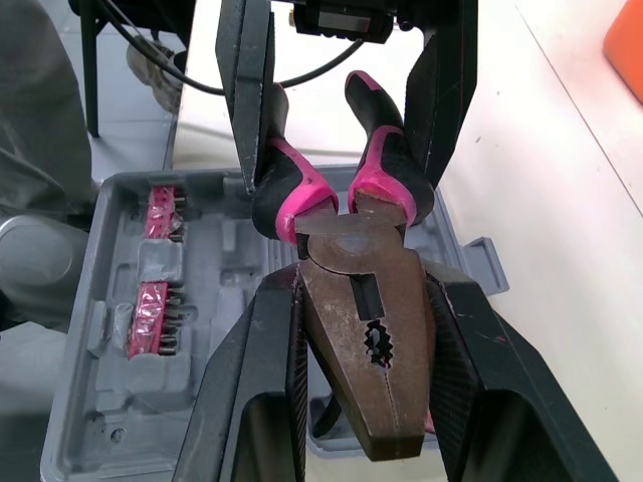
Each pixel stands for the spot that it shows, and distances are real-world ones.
**Checking: how far is the spot at 201,203 from the spot at 252,347? Tell me briefly.**
That's roughly 25.0 cm.

**Which of the two, the spot at 481,313 or the spot at 415,196, is further from the camera? Tell me briefly.**
The spot at 415,196 is further away.

**How far do you reckon the spot at 481,313 is from the spot at 214,218? Tell me briefly.**
Around 24.9 cm.

**The spot at 201,203 or the spot at 382,237, which one's closer? Tell me briefly.**
The spot at 382,237 is nearer.

